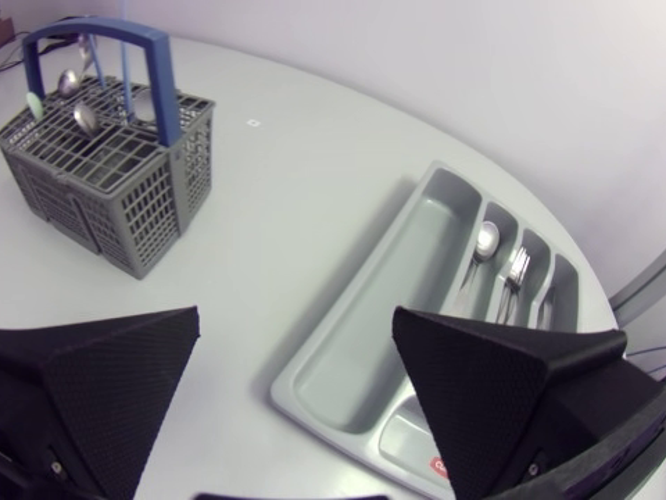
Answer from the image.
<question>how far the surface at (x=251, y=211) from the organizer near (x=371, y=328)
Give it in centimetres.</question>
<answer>roughly 18 centimetres</answer>
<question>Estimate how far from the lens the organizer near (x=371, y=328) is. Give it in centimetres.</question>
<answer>Approximately 30 centimetres.</answer>
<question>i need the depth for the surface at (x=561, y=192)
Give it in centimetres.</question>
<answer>Looks like 58 centimetres.</answer>
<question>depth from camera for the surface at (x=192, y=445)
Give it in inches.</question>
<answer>Roughly 8 inches.</answer>
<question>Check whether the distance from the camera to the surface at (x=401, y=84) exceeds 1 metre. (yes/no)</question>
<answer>No.</answer>
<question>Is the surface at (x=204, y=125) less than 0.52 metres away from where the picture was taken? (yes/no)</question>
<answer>Yes.</answer>
